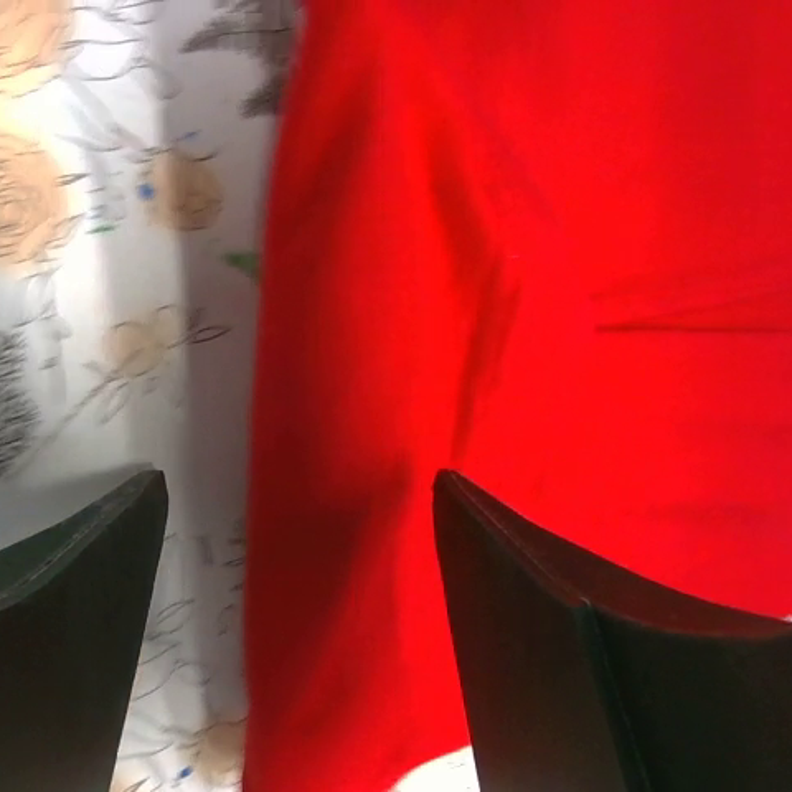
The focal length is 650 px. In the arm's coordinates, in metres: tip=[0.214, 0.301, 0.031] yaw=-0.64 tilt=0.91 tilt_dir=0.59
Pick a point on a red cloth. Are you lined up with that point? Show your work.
Red cloth: at (530, 190)
Going straight down, the gripper lands at: (291, 484)
Offset right in the image ≈ 0.077 m
Offset up in the image ≈ 0.080 m
Image right, in the arm's axes = (cos(yaw), sin(yaw)) = (cos(-0.64), sin(-0.64)) = (0.802, -0.597)
Image up, in the arm's axes = (-sin(yaw), cos(yaw)) = (0.597, 0.802)
Move = offset right × image right + offset up × image up = 0.077 × (0.802, -0.597) + 0.080 × (0.597, 0.802) = (0.110, 0.018) m
New position = tip + move = (0.214, 0.301) + (0.110, 0.018) = (0.324, 0.319) m
Distance to move = √(0.110² + 0.018²) = 0.111 m
Lined up (within 0.02 m)? 0.111 ≥ 0.02, so no
